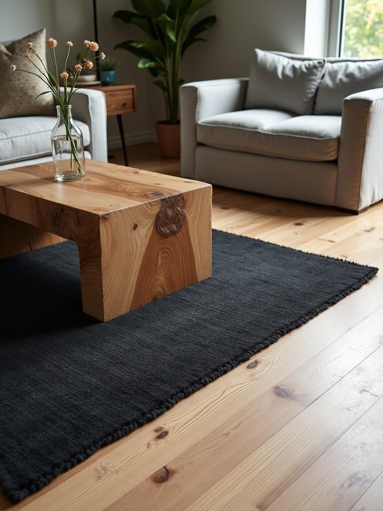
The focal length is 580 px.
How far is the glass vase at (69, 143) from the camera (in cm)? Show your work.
Edges: (68, 105), (75, 181)
Actual size ≈ 30.4 cm
Size in the image = √((75 − 68)² + (181 − 105)²) = 76 px
Depth = focal length × actual size / size in the image = 580 × 30.4 / 76 = 232.0 cm
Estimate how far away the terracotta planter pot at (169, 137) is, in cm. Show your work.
Edges: (168, 121), (168, 159)
Actual size ≈ 29.6 cm
Size in the image = 159 − 121 = 38 px
Depth = focal length × actual size / size in the image = 580 × 29.6 / 38 = 451.8 cm
